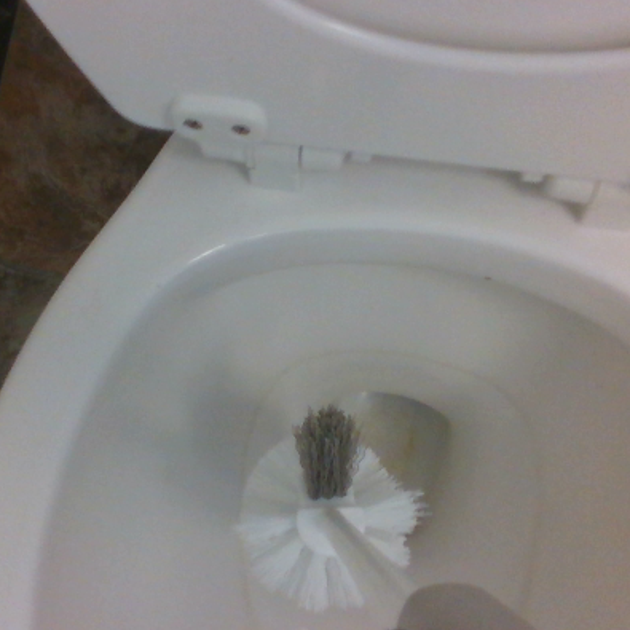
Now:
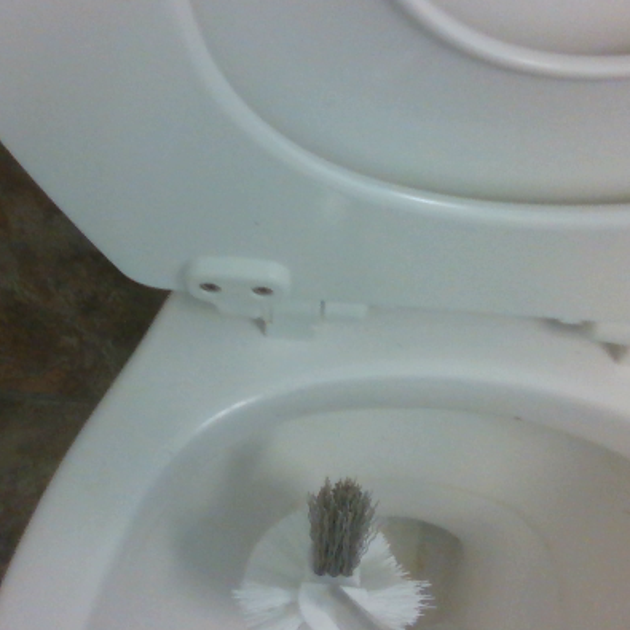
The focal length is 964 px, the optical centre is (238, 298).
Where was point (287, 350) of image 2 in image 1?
[272, 201]
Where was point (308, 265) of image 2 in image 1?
[284, 103]
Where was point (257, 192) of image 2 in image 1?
[232, 19]
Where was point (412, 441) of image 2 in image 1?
[396, 311]
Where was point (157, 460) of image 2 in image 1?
[143, 291]
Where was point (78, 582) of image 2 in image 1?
[66, 391]
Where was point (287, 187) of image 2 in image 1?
[260, 15]
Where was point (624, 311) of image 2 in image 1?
[582, 168]
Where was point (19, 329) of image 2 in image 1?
[44, 211]
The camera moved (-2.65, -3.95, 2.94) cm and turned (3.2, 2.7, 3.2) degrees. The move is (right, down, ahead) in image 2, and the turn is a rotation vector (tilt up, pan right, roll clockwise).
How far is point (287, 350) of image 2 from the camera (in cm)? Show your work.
In image 1: (272, 201)
Lens distortion: small
Without the rotation = (272, 201) rotated by (-3.2, -2.7, -3.2) degrees = (223, 255)
Shift in y = 255 - 350 = -95 px
Pixels from centre = 255 - 298 = -43 px
Depth = (focal length * move down - pixels from centre * move ahead) / shift = (964 * (-3.95) - (-43) * 2.94) / (-95) = (-3807.8 - (-126.42)) / (-95) = -3681.38 / (-95) = 38.8 cm
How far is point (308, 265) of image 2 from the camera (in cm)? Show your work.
In image 1: (284, 103)
Lens distortion: small
Without the rotation = (284, 103) rotated by (-3.2, -2.7, -3.2) degrees = (229, 158)
Shift in y = 158 - 265 = -107 px
Pixels from centre = 158 - 298 = -140 px
Depth = (focal length * move down - pixels from centre * move ahead) / shift = (964 * (-3.95) - (-140) * 2.94) / (-107) = (-3807.8 - (-411.6)) / (-107) = -3396.2 / (-107) = 31.7 cm
